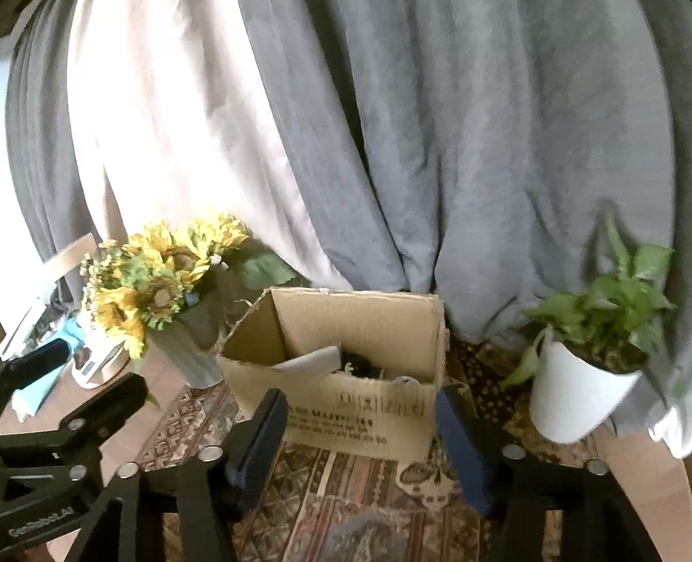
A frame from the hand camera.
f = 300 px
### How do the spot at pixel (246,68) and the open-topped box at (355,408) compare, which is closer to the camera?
The open-topped box at (355,408).

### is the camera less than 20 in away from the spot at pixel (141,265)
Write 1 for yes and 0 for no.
1

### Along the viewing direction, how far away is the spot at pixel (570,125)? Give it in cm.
24.2 cm.

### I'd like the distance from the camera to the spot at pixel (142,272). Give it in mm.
311 mm.

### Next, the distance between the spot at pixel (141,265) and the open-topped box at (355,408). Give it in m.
0.303 m.

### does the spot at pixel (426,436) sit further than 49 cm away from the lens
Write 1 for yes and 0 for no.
0

